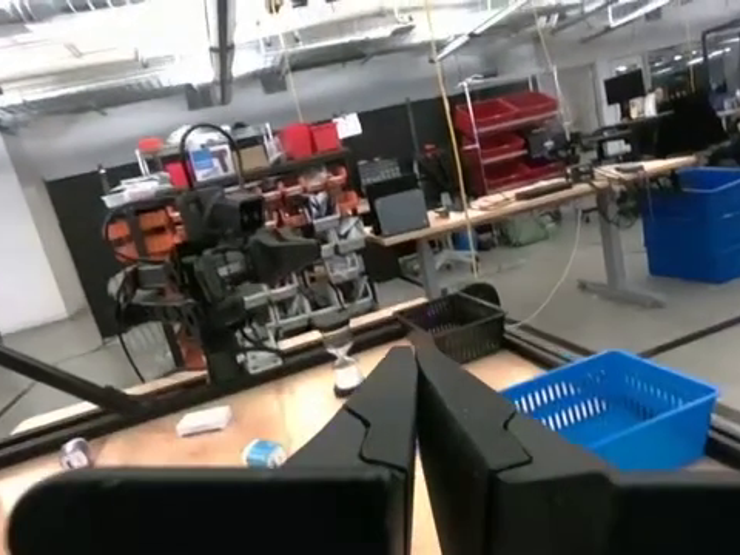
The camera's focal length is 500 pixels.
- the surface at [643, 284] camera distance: 319.1 cm
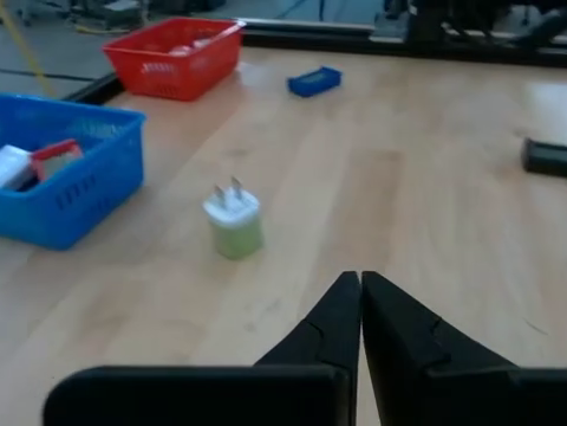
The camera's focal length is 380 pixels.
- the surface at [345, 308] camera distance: 7.9 cm
